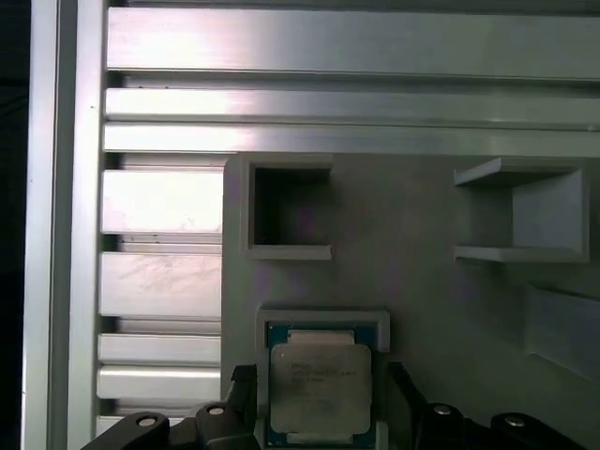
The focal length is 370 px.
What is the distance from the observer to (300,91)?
0.18 m

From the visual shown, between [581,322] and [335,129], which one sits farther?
[335,129]

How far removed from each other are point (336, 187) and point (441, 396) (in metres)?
0.11

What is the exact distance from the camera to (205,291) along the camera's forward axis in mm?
179

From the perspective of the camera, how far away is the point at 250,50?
0.18m

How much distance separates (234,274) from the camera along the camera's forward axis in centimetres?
17.2

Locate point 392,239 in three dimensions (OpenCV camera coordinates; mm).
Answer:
(44, 5, 172)

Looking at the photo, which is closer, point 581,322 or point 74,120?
point 581,322

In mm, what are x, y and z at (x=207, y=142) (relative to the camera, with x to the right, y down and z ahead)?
(-44, -42, 180)

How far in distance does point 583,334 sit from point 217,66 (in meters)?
0.19

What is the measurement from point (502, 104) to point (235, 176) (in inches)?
5.29

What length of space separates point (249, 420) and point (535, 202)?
14.2 centimetres

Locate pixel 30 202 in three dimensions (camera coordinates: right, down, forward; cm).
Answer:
(-13.0, -1.3, 17.9)

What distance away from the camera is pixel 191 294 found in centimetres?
17.9

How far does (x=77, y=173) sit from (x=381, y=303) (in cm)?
15.8

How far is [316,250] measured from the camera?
0.14m

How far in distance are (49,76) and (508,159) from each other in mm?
209

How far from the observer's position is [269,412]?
15.7 cm

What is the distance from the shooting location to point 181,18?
0.592ft

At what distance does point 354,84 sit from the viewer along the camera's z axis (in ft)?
0.60

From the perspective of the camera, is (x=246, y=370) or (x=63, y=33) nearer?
(x=246, y=370)
